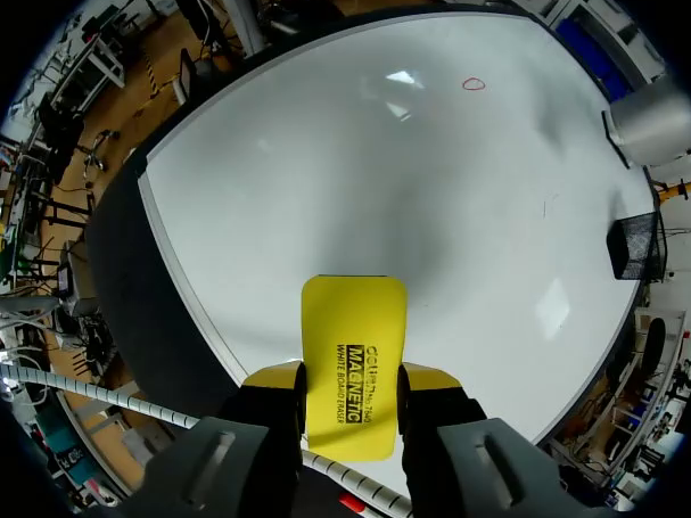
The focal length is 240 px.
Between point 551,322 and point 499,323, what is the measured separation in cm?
8.0

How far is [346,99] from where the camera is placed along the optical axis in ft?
0.636

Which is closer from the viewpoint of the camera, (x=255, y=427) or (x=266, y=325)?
(x=255, y=427)

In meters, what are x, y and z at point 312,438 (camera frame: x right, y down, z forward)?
(-0.018, 0.095, 0.100)

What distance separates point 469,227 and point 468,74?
0.198 m

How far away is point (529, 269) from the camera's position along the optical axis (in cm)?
18.2

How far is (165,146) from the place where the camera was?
0.197m

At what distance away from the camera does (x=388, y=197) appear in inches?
7.39

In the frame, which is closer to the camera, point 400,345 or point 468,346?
point 400,345

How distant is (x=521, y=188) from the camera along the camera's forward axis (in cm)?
18.7

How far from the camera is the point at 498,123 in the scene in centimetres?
19.1

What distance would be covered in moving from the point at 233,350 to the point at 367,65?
0.312m

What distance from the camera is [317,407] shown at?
0.101m

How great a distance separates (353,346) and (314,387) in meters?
0.028

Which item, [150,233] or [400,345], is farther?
[150,233]

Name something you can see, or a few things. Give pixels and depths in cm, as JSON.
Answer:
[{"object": "yellow eraser", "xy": [354, 326], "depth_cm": 10.6}]

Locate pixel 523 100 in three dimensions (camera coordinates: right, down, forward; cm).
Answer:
(22.5, -20.5, 19.2)

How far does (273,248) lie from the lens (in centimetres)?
18.7
